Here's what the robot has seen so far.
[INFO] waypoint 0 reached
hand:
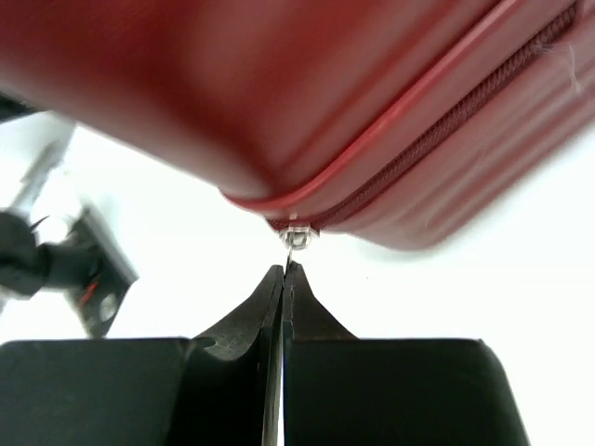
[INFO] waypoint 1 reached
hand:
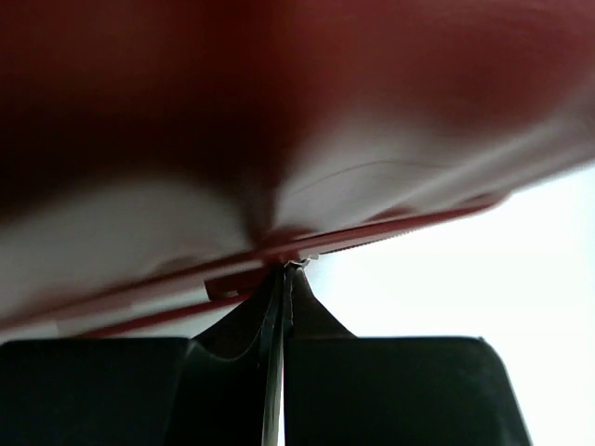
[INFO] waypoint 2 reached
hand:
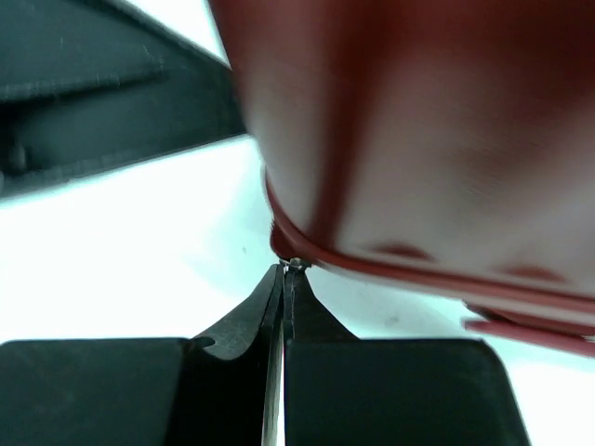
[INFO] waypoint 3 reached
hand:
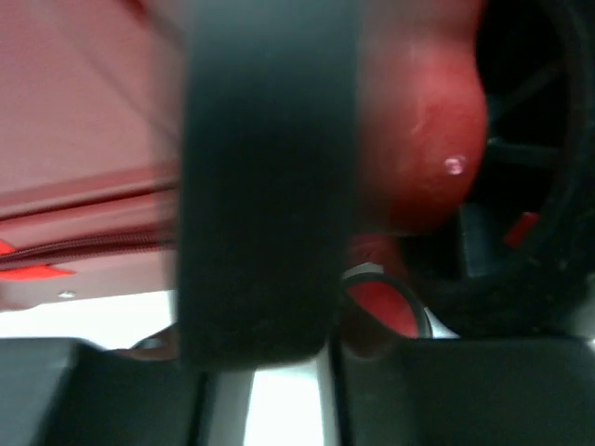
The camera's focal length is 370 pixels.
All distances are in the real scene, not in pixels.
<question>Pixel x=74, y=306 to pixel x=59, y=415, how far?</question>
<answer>27.7 cm or so.</answer>
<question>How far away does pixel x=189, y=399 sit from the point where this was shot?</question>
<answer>Pixel x=189, y=399 sits about 5.6 cm away.</answer>
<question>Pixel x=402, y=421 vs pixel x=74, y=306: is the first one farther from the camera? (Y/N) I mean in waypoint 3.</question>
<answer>N</answer>
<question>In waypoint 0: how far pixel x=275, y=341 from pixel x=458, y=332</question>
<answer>Straight line: 17.2 cm.</answer>
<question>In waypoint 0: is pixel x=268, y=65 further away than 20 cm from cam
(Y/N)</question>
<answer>N</answer>
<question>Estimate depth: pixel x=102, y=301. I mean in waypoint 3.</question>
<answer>26.2 cm or so.</answer>
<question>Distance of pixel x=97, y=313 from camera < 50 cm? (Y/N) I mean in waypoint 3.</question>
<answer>Y</answer>
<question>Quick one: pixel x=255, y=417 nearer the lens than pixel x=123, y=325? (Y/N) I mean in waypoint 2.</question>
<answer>Y</answer>
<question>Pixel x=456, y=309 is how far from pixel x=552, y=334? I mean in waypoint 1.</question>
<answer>9.8 cm</answer>
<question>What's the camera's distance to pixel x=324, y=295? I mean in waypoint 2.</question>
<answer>Depth: 24.5 cm.</answer>
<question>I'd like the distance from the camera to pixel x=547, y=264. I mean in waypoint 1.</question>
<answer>It's 32.1 cm away.</answer>
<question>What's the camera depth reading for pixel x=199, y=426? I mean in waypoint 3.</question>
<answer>Approximately 6.4 cm.</answer>
